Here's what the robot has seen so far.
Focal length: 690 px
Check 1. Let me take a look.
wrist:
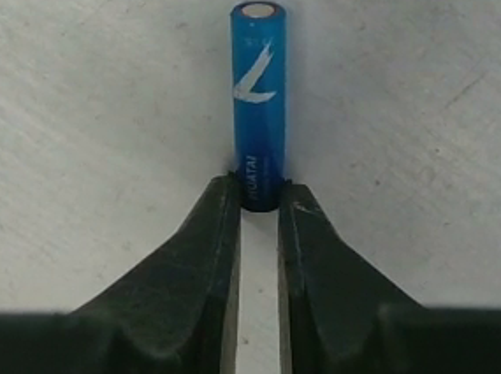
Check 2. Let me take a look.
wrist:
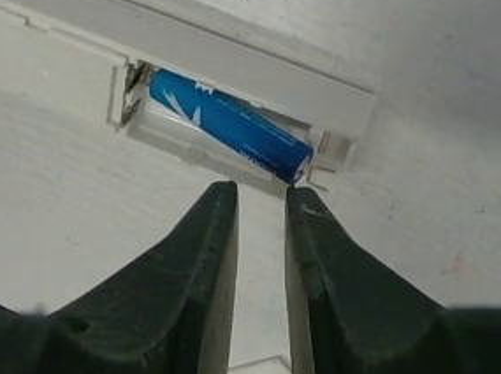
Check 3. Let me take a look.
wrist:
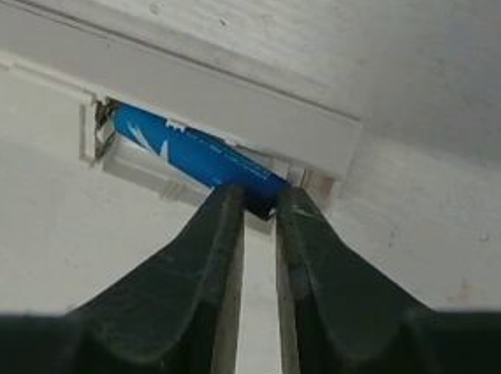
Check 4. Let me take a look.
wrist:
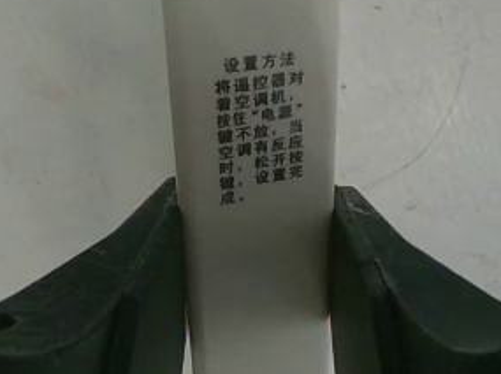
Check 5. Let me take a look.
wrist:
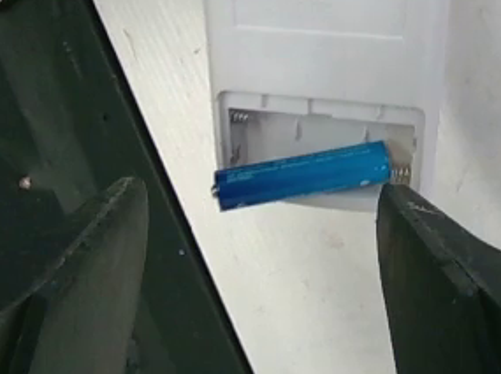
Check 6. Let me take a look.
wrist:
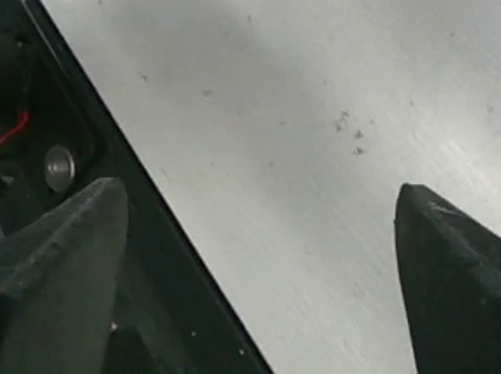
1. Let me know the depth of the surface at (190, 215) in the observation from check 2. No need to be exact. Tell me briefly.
Approximately 123 mm.
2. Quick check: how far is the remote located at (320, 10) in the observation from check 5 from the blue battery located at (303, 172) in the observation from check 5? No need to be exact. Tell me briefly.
Around 42 mm.
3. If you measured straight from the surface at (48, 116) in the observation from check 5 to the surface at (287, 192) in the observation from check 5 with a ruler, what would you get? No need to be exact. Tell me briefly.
Around 224 mm, point to point.
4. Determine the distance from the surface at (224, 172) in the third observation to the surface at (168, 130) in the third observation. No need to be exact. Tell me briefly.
16 mm or so.
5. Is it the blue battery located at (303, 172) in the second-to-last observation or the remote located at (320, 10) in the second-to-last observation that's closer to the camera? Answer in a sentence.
The nearer one is the remote.
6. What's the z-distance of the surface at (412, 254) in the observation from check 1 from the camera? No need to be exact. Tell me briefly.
Estimated at 160 mm.
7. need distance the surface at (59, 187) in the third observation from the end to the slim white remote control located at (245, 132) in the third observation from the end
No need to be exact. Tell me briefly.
Best guess: 96 mm.
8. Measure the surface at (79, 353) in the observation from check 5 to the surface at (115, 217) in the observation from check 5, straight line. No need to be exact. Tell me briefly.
Best guess: 27 mm.
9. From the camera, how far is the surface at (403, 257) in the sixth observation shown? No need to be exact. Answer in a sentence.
Its depth is about 144 mm.
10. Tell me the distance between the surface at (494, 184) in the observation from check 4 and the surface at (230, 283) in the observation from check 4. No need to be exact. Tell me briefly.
Best guess: 110 mm.
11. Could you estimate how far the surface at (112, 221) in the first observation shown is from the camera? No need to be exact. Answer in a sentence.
The camera is 160 mm from the surface at (112, 221) in the first observation shown.
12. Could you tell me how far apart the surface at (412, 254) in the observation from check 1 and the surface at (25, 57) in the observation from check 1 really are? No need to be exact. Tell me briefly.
approx 95 mm
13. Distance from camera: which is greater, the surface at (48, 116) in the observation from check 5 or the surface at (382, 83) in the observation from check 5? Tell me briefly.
the surface at (48, 116) in the observation from check 5
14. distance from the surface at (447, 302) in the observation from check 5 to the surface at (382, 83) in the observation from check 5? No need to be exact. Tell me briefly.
Roughly 68 mm.
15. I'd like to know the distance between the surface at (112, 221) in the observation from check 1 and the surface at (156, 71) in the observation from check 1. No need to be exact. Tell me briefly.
Approximately 41 mm.
